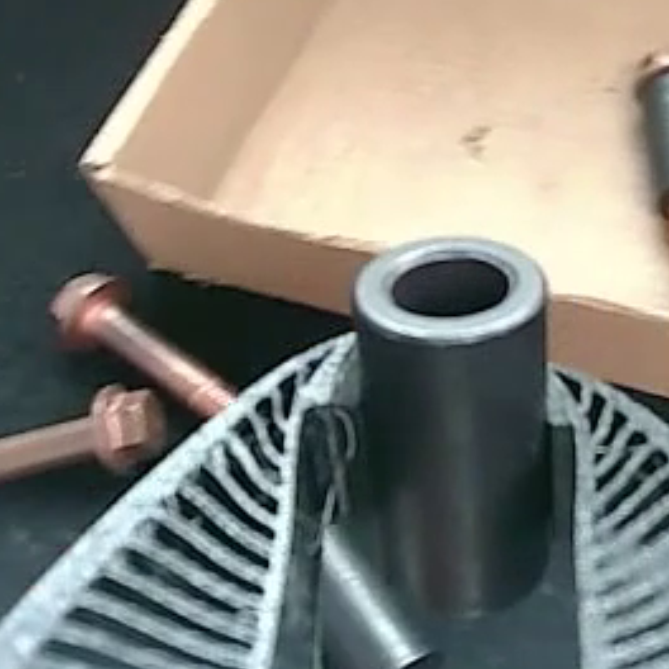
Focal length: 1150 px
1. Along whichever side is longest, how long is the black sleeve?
Roughly 0.041 metres.
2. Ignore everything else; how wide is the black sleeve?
Somewhere near 0.020 metres.
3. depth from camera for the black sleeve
I'd estimate 0.114 metres.
